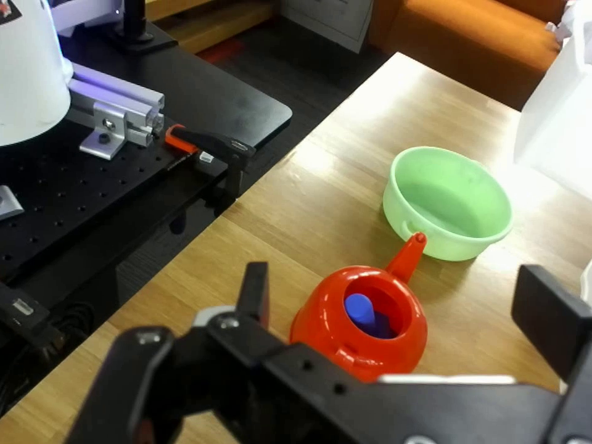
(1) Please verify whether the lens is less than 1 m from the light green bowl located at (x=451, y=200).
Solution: yes
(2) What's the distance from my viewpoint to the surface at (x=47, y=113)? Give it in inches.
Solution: roughly 16.6 in
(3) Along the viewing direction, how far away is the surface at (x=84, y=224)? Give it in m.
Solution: roughly 0.425 m
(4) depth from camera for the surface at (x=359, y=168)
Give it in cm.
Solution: roughly 60.9 cm
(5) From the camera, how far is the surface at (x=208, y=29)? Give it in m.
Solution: roughly 2.103 m
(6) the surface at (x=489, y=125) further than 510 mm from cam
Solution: yes
